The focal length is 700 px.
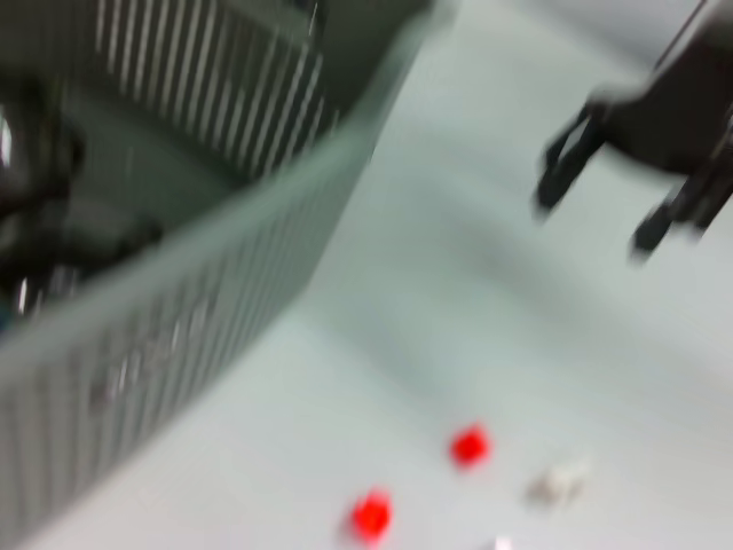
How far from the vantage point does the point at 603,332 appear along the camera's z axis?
47.9cm

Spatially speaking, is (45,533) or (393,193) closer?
(45,533)

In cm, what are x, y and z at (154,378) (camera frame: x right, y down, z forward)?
(-7.4, 3.6, 25.4)

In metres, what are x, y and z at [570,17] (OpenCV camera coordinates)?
(0.249, -0.308, 0.828)

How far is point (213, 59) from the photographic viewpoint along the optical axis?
39.6 cm

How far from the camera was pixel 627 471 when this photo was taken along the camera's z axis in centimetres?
40.4

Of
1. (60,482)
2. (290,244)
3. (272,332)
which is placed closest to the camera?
(60,482)

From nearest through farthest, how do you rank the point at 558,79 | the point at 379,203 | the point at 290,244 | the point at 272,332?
the point at 290,244 → the point at 272,332 → the point at 379,203 → the point at 558,79

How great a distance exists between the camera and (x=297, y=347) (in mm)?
385

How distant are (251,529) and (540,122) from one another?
0.479 meters

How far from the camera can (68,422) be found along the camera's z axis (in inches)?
8.61

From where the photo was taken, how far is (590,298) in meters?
0.500

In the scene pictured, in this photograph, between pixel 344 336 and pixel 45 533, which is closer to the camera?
pixel 45 533

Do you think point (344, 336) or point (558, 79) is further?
point (558, 79)

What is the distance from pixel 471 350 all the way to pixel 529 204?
6.95 inches

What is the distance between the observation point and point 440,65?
2.182 feet

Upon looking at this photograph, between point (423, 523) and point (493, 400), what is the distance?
94mm

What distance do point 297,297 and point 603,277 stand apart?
255 millimetres

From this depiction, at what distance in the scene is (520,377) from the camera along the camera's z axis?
425mm

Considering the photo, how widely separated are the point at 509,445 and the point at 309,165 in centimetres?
21.7

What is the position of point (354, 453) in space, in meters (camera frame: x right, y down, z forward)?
(-0.002, 0.088, 0.353)

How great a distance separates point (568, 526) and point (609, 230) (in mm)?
277

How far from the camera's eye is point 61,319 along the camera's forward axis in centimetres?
19.0
